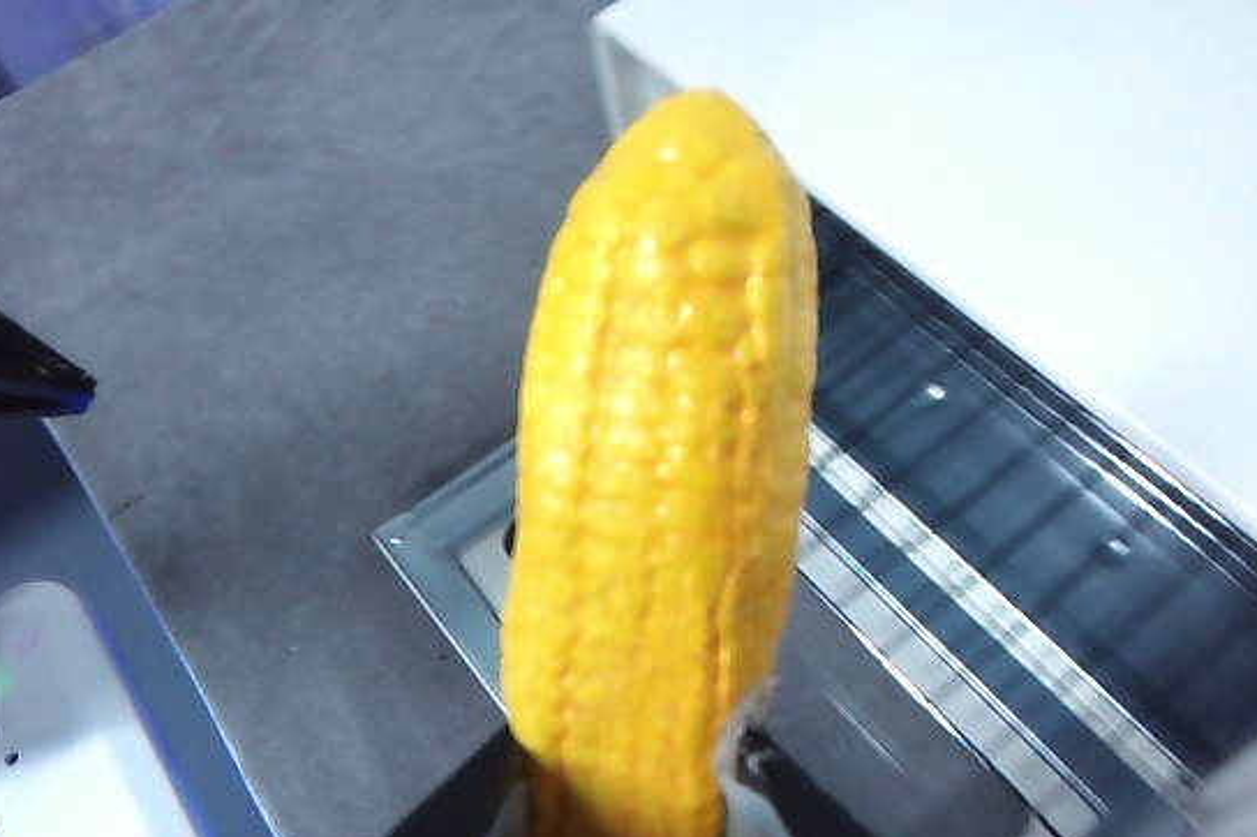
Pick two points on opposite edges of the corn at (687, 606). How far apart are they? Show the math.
Real size ≈ 3.1 cm
Opposite edges: (511, 591), (787, 615)
Apparent size = sqrt((787 - 511)^2 + (615 - 591)^2) = 277 px
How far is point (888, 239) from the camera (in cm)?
28.4
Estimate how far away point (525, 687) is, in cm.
11.6
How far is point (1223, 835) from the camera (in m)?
0.337
